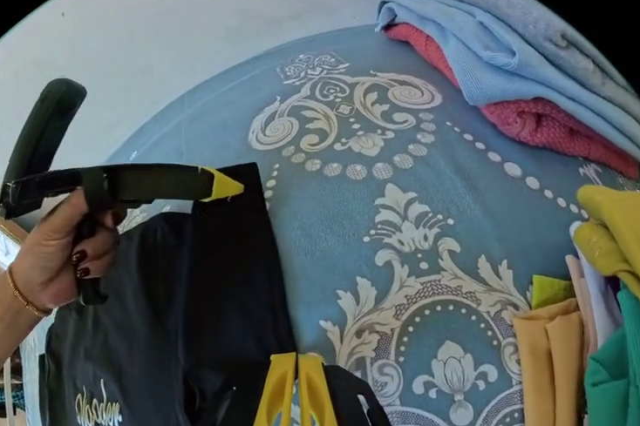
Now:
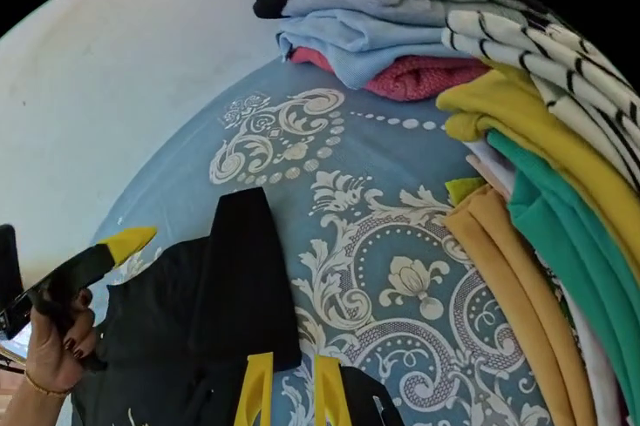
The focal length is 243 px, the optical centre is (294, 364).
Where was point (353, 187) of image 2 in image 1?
[427, 225]
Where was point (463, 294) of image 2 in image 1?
[497, 409]
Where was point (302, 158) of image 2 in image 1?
[373, 156]
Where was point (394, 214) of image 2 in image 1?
[466, 287]
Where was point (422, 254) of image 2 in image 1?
[476, 350]
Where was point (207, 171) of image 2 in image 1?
[247, 127]
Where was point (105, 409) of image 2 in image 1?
[79, 368]
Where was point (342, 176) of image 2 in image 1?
[417, 203]
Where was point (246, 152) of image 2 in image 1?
[302, 120]
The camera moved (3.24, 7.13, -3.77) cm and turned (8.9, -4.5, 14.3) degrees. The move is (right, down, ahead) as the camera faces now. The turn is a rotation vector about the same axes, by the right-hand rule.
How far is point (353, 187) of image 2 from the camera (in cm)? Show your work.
Same point in image 1: (427, 225)
Lens distortion: too large to triangulate
Estimated depth ≈ 21.1 cm
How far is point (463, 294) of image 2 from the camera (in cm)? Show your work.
Same point in image 1: (497, 409)
Lens distortion: too large to triangulate
Estimated depth ≈ 16.5 cm
